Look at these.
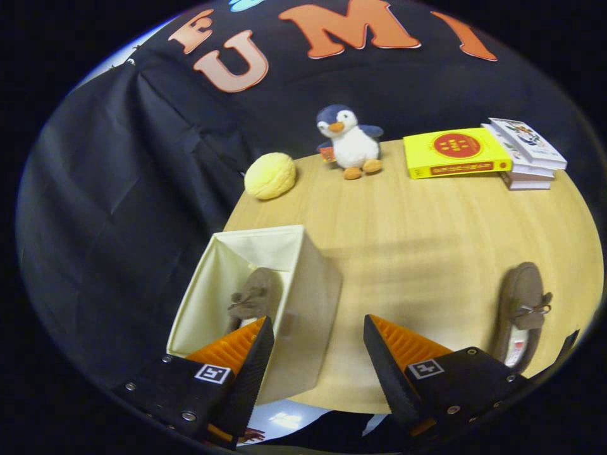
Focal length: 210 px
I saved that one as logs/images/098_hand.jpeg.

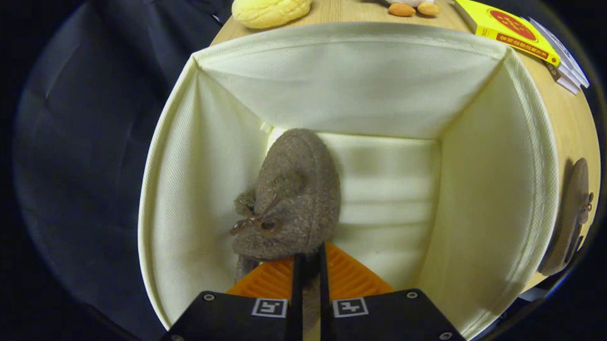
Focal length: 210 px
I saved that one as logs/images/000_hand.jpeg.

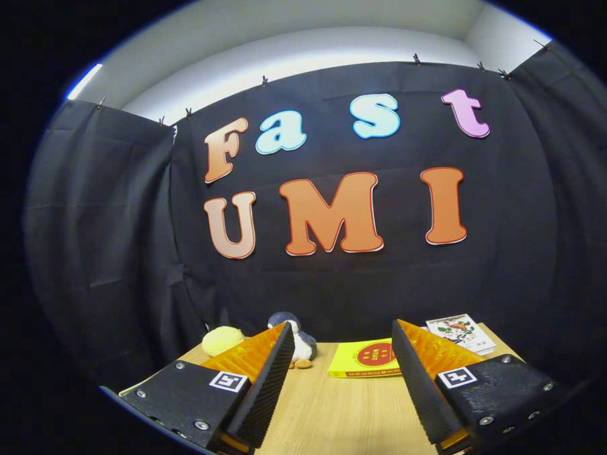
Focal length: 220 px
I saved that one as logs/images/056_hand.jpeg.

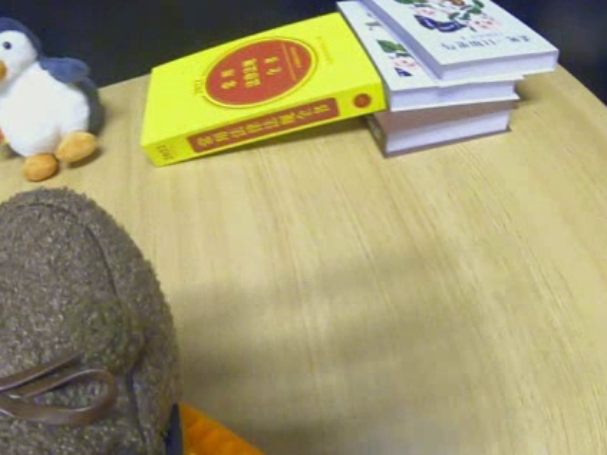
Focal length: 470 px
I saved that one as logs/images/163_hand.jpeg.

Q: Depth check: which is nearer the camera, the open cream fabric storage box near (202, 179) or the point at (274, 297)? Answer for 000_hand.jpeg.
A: the point at (274, 297)
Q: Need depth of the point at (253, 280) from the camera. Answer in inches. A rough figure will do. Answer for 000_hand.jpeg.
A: 4 inches
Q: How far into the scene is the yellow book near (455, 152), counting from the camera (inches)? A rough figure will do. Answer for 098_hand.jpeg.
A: 14 inches
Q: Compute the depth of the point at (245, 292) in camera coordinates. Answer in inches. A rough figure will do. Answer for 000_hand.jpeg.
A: 3 inches
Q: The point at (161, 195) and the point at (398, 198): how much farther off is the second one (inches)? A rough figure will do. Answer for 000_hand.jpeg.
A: 4 inches
